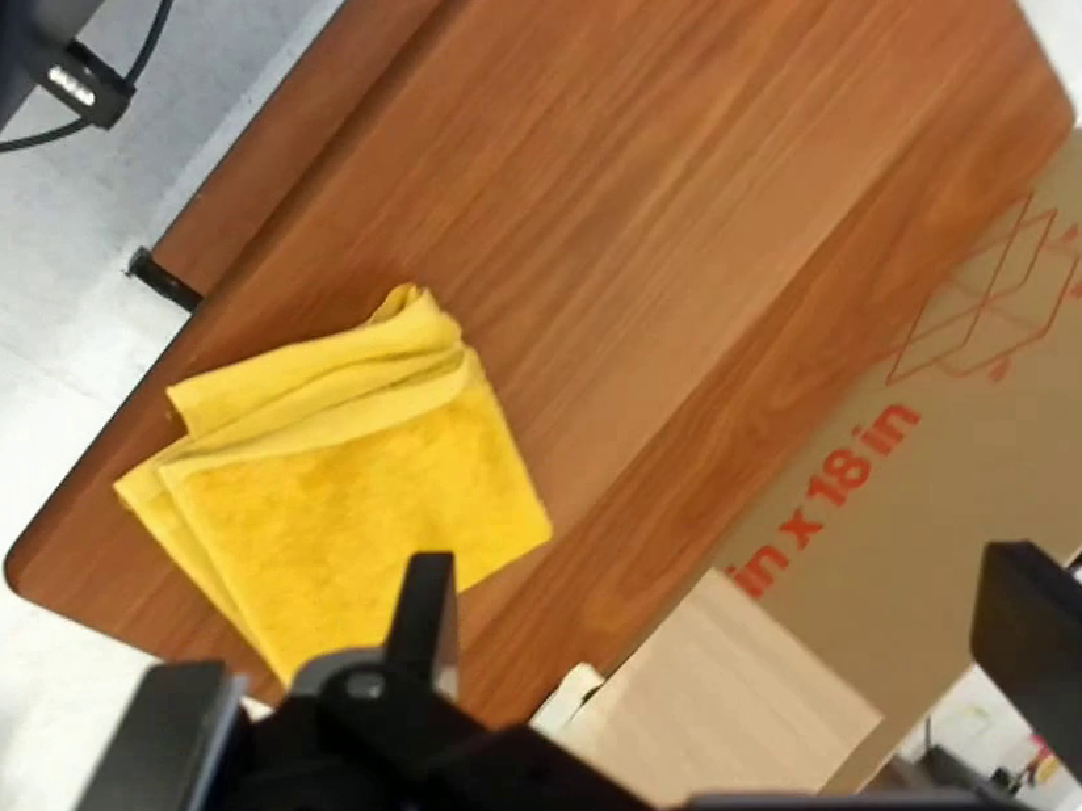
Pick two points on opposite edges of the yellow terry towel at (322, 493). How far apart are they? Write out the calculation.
Physical span ~ 17.5 cm
Endpoints: (174, 559), (500, 416)
Span in the image = sqrt((500 - 174)**2 + (559 - 416)**2) = 356 px
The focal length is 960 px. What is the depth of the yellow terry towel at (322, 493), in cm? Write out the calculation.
Distance = focal length * physical span / span in the image = 960 * 17.5 / 356 = 47.2 cm
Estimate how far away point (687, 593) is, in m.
0.619
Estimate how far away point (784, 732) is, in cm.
54.2
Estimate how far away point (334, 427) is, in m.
0.450
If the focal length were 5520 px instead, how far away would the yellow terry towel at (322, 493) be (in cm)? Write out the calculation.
Distance = focal length * physical span / span in the image = 5520 * 17.5 / 356 = 271.3 cm
